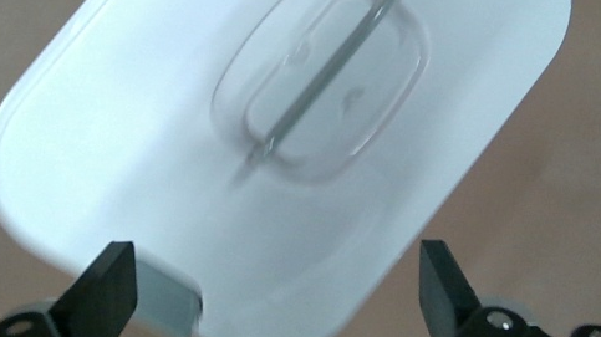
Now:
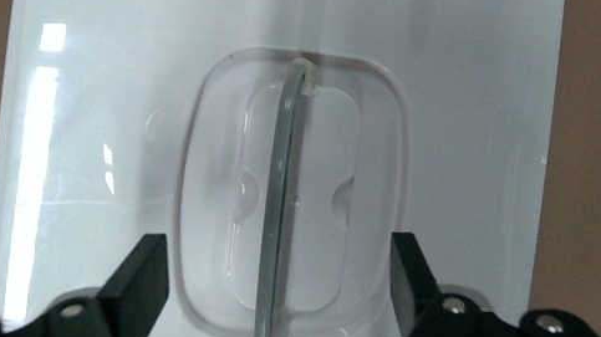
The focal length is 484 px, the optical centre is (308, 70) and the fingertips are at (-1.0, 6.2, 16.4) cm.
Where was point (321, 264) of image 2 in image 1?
[313, 130]
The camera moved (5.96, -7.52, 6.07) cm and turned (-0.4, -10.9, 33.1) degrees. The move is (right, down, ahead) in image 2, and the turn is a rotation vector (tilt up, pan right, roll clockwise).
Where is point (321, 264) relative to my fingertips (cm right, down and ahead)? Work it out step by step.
Match in image 1: (313, 130)
Lens distortion: small
Without the rotation = (313, 130) rotated by (0.4, 10.9, -33.1) degrees = (433, 89)
Parallax in y = 89 - 264 = -175 px
Pixels from centre = 89 - 70 = 19 px
Depth = (focal length * move down - pixels from centre * move ahead) / parallax = (484 * (-7.52) - 19 * 6.07) / (-175) = (-3639.68 - 115.33) / (-175) = -3755.01 / (-175) = 21.5 cm
Right of the camera = (x - centre x) * depth / focal length = (321 - 308) * 21.5 / 484 = 0.6 cm
Down from the camera = (y - centre y) * depth / focal length = (264 - 70) * 21.5 / 484 = 8.6 cm
From the fingertips = (right, down, depth) - fingertips = (0.6, 8.6, 21.5) - (-1.0, 6.2, 16.4) = (1.6, 2.4, 5.1) cm
Is that point where the fingertips would close? no
